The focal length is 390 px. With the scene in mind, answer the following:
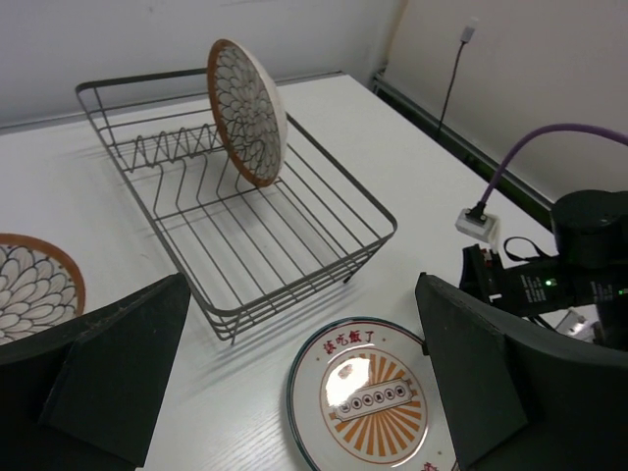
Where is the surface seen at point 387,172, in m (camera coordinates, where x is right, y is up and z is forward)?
(0.130, 0.120, 0.722)

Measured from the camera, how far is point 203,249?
513mm

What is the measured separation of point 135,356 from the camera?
0.108 meters

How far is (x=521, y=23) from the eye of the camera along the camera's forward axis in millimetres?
822

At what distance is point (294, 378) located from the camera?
40.9 centimetres

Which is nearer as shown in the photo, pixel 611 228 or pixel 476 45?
pixel 611 228

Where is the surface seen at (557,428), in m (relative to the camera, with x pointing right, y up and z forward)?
(0.041, -0.033, 0.065)

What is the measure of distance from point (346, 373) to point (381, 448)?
8.4 centimetres

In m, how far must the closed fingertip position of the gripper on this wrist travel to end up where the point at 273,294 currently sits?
0.219

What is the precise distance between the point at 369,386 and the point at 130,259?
0.329 m

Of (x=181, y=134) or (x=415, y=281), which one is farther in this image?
(x=181, y=134)

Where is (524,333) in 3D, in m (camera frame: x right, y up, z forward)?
(0.046, -0.022, 0.086)

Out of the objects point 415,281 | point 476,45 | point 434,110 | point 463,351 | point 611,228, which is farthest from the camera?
point 434,110

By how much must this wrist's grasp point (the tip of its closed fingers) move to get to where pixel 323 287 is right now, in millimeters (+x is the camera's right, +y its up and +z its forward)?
(14, -48, 344)

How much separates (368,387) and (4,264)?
0.429 m

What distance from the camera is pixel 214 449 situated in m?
0.365

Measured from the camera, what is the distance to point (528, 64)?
840 mm

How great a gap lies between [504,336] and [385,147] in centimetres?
72.8

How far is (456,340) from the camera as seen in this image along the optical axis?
0.363ft

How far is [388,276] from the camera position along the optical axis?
556 mm

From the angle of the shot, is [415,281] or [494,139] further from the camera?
[494,139]

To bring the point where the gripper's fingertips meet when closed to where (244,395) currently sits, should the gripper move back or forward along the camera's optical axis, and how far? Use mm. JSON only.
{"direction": "forward", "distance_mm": 255}

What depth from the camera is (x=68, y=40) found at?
60.7cm

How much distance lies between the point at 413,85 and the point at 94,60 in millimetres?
799

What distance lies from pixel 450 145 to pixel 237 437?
0.917 meters

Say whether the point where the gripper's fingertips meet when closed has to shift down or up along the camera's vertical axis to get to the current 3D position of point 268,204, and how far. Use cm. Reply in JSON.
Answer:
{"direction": "up", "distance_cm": 6.7}

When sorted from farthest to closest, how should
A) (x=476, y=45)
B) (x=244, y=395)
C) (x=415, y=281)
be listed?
(x=476, y=45), (x=415, y=281), (x=244, y=395)
